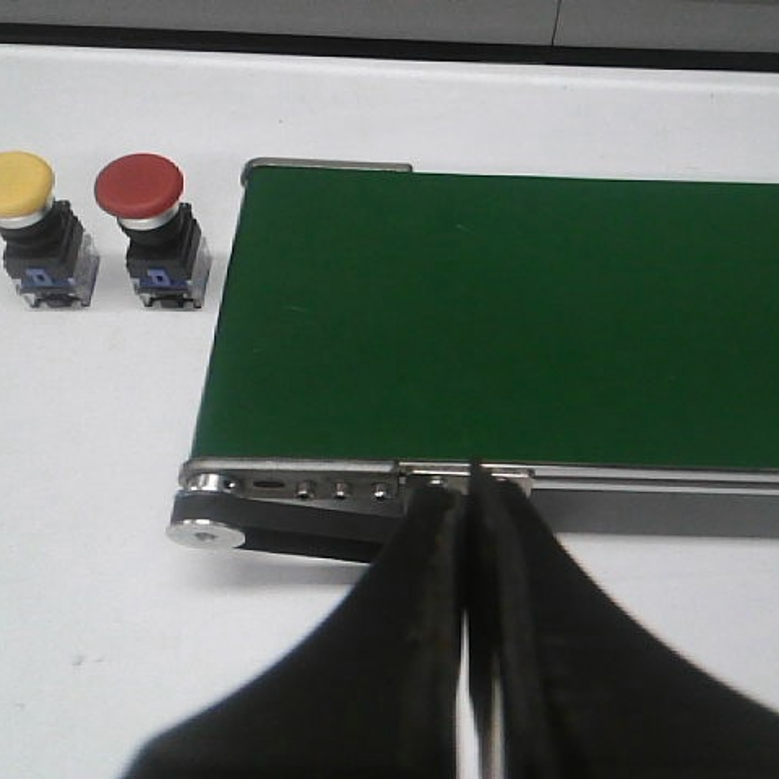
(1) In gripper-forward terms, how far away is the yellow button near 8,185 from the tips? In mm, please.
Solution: 265mm or so.
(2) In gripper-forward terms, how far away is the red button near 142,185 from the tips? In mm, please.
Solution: 269mm or so.
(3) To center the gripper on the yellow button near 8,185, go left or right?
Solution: Left.
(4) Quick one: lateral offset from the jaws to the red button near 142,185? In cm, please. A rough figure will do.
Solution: 14cm left, approximately.
